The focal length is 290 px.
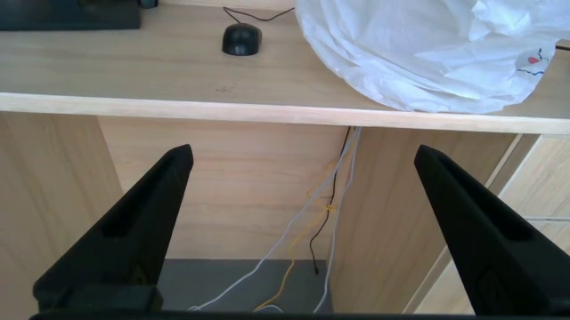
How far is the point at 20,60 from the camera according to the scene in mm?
343

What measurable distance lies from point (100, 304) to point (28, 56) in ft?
1.425

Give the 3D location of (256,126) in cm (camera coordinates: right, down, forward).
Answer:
(-6.5, -10.7, 77.4)

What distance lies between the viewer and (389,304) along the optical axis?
1.962 ft

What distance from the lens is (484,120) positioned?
0.281 metres

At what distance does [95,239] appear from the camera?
7.7 centimetres

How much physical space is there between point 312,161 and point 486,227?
0.759 meters

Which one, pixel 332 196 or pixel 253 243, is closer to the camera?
pixel 332 196

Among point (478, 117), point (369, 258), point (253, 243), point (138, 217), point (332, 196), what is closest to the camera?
point (138, 217)

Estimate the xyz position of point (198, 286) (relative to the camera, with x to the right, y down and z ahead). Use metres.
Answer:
(-0.294, 0.431, 1.036)

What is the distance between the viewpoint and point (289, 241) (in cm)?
104.8

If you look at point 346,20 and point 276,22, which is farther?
point 276,22

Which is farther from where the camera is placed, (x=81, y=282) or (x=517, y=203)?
(x=517, y=203)

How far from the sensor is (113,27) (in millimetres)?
451

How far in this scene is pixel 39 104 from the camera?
0.898 feet

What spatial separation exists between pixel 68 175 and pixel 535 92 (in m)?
0.848

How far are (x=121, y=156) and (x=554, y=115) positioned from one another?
90.9 centimetres

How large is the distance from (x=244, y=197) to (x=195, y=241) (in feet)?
0.981

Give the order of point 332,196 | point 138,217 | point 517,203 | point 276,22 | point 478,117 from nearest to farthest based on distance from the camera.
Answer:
point 138,217 → point 478,117 → point 517,203 → point 276,22 → point 332,196

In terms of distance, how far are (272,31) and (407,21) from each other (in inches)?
11.48

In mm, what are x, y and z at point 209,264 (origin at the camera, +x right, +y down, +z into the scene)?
(-265, 368, 1089)

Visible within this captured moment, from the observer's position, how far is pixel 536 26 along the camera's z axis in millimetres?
198

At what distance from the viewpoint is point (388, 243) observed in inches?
23.79
